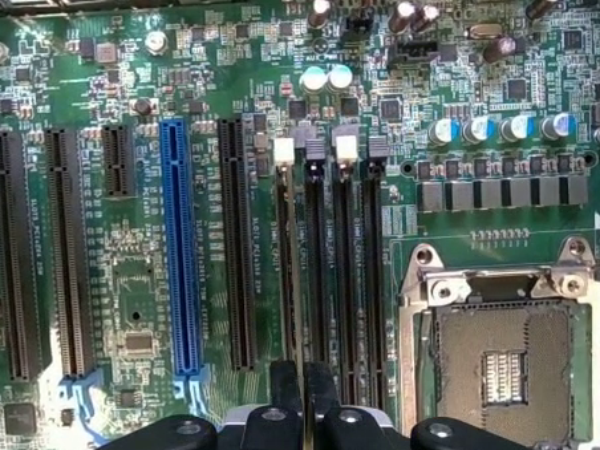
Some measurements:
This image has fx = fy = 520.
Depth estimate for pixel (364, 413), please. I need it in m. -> approx. 0.117 metres
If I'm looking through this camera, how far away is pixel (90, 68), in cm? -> approx. 18.7 centimetres
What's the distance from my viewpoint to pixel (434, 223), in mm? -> approx. 197 millimetres
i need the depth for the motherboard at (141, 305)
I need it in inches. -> approx. 7.6 inches
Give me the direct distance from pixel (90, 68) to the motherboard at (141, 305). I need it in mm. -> approx. 90 millimetres
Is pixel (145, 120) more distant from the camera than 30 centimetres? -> nope
